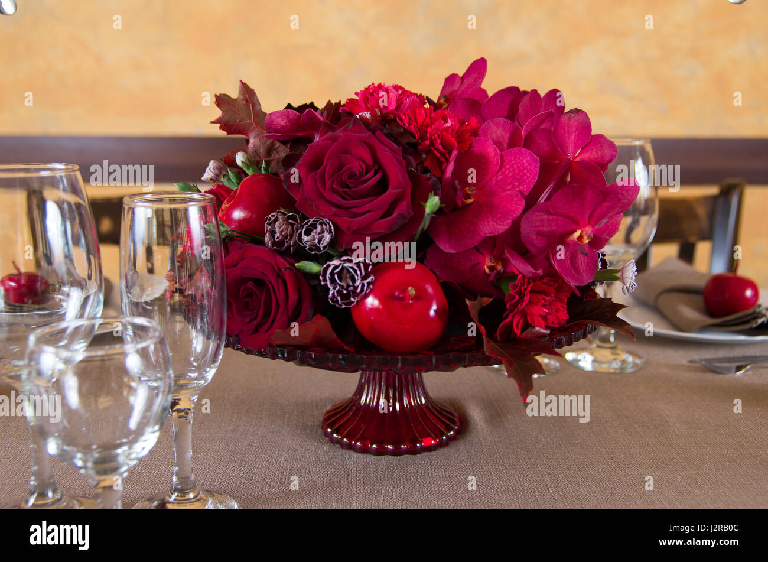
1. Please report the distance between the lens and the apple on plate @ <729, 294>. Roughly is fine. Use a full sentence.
The apple on plate @ <729, 294> sits 1073 millimetres from the camera.
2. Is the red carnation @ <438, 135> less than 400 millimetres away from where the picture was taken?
No
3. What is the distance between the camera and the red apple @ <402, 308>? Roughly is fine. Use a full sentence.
The distance between the lens and the red apple @ <402, 308> is 736 millimetres.
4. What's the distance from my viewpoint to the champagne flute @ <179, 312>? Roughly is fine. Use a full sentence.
The estimated depth of the champagne flute @ <179, 312> from the camera is 695 millimetres.
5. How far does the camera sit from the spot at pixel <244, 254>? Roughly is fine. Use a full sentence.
The depth at the spot at pixel <244, 254> is 765 millimetres.
